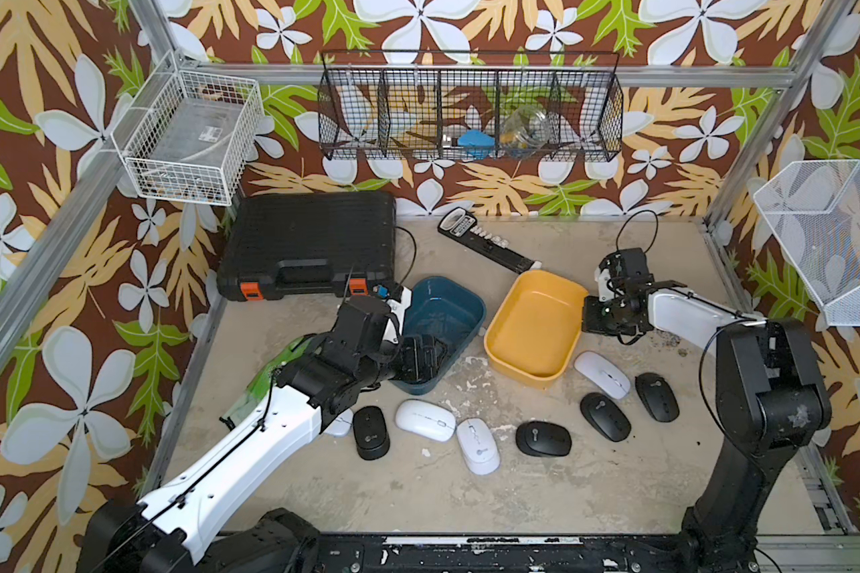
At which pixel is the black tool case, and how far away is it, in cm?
(288, 242), 108.9 cm
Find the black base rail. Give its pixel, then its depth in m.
(650, 565), 0.752 m
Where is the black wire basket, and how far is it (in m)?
(420, 105), 0.988 m
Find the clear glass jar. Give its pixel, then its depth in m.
(525, 134), 0.891 m
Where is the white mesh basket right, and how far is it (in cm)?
(857, 235), 82.1 cm
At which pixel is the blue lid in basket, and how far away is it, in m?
(478, 144), 0.954 m
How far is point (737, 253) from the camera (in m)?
1.188
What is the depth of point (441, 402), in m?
0.923
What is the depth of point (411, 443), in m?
0.878
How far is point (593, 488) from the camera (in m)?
0.833
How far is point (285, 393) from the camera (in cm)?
54.9
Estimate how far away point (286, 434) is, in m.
0.511
